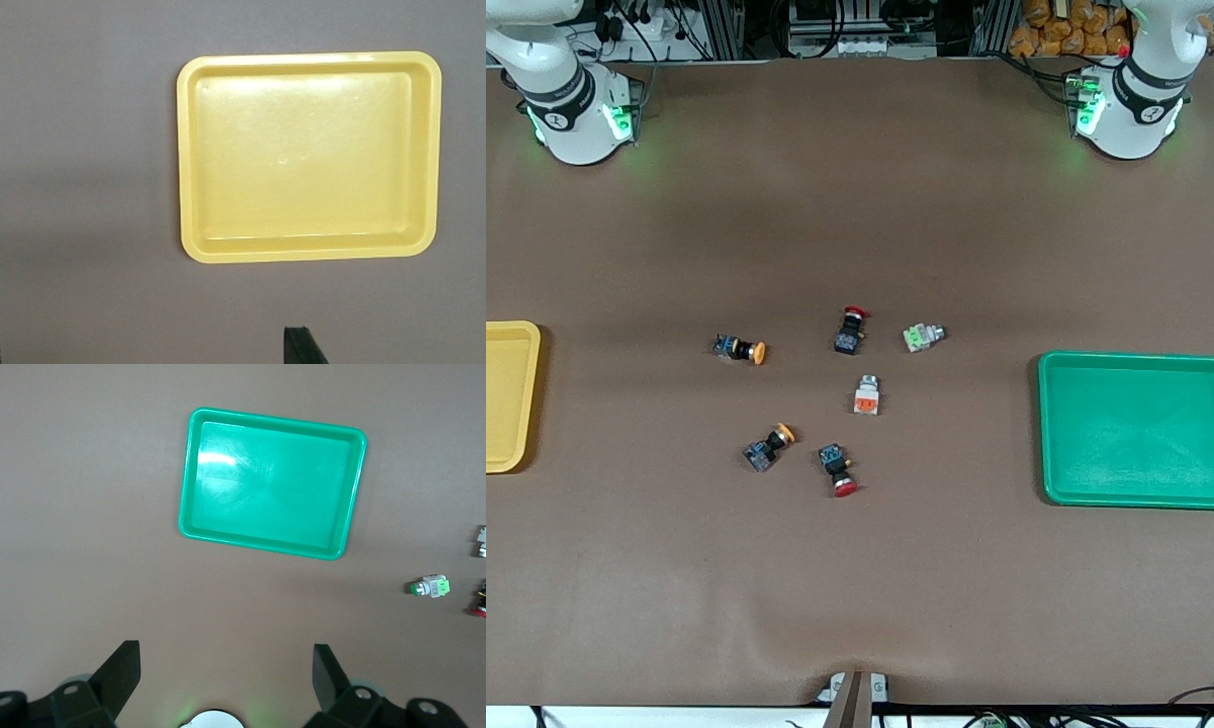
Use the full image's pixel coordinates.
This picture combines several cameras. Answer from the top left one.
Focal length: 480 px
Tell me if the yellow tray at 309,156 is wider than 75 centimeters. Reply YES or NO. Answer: NO
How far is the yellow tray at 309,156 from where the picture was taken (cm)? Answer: Around 63.7 centimeters.
